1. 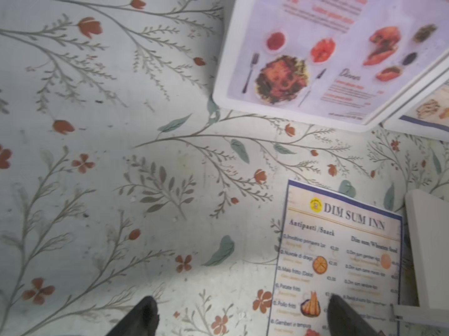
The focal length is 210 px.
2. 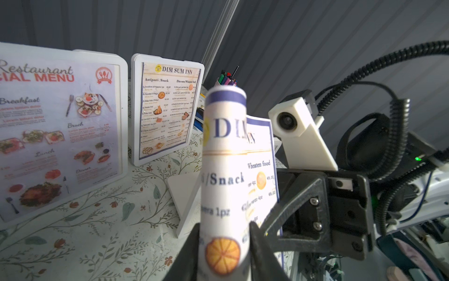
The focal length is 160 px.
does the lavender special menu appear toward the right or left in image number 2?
left

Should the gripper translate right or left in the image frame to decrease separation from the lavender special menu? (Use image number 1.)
right

